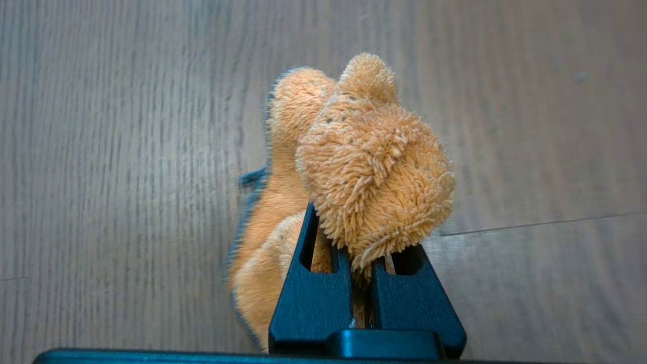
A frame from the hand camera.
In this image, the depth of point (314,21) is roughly 0.18 m.
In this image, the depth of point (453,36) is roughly 0.17 m.
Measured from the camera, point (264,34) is 0.19 m away.
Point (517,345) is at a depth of 0.15 m.
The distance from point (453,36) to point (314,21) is 0.08 m.
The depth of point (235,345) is 0.17 m.
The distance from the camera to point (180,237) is 0.18 m.
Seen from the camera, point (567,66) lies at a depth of 0.16 m.
